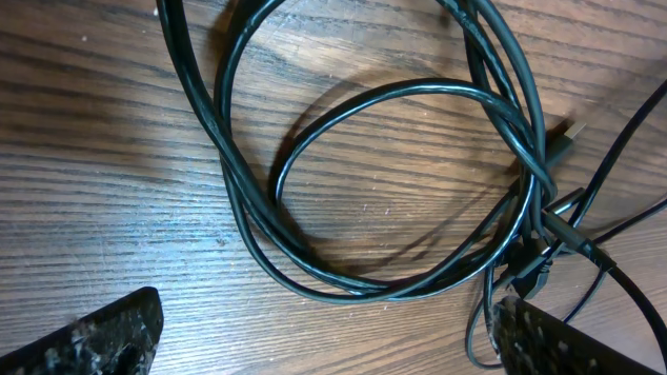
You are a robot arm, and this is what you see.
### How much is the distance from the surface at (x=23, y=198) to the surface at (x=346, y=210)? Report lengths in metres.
0.110 m

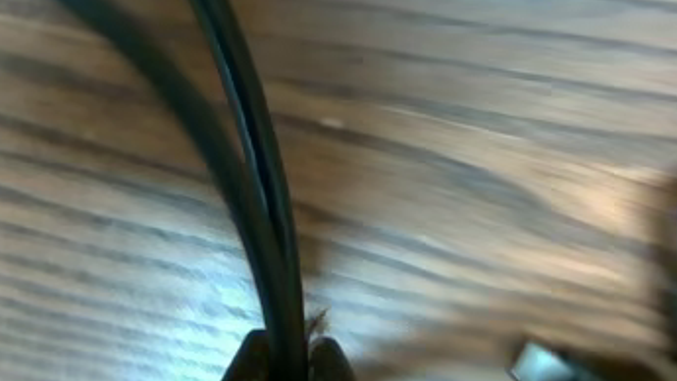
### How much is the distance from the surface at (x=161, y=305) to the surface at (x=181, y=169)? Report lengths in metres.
0.026 m

